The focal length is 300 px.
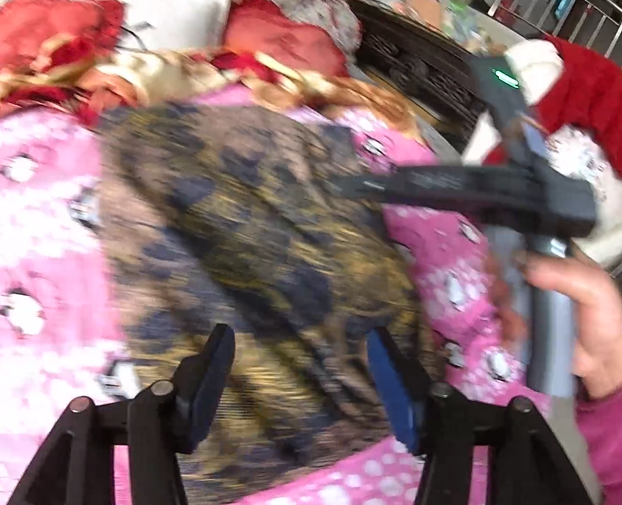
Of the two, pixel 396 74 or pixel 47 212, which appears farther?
pixel 396 74

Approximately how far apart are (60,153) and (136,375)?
22.2cm

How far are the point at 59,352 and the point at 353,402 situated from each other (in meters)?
0.198

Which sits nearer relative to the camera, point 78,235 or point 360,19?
point 78,235

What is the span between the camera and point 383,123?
49.4cm

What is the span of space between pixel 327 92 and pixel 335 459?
1.674 ft

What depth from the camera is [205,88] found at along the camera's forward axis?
31.8 cm

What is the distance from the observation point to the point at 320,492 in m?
0.145

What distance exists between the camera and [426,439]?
0.062 metres

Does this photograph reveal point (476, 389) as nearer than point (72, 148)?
No

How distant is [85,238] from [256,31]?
0.735 metres

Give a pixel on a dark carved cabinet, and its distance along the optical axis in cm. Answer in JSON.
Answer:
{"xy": [417, 62], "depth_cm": 88.9}

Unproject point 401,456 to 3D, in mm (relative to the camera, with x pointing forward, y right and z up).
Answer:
(178, 72, -157)

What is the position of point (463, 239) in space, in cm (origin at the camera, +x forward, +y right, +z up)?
(37.8, 21.7, 1.9)

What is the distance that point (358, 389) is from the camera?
0.596 ft

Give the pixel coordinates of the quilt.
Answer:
[0,240]

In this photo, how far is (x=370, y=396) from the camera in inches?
7.20

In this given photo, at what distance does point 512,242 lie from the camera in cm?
11.6

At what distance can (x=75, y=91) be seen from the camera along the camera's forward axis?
214 mm
